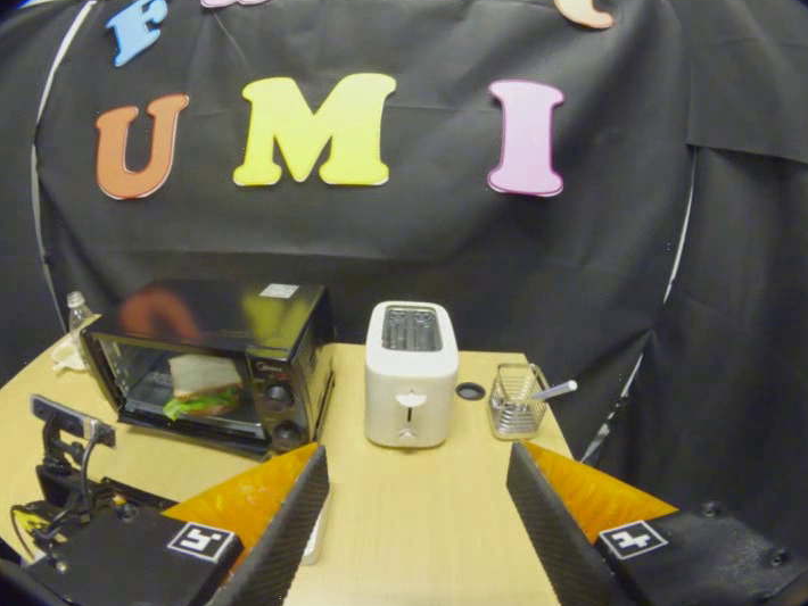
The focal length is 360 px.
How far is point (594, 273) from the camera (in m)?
0.734
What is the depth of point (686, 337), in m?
0.639
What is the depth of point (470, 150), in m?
0.665
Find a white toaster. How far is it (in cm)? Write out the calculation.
Pixel: (412, 354)
Endpoints: (365, 374), (456, 374)
Apparent size = 456 - 365 = 91 px
Physical size ≈ 10.7 cm
Distance = focal length * physical size / apparent size = 360 * 10.7 / 91 = 42.3 cm
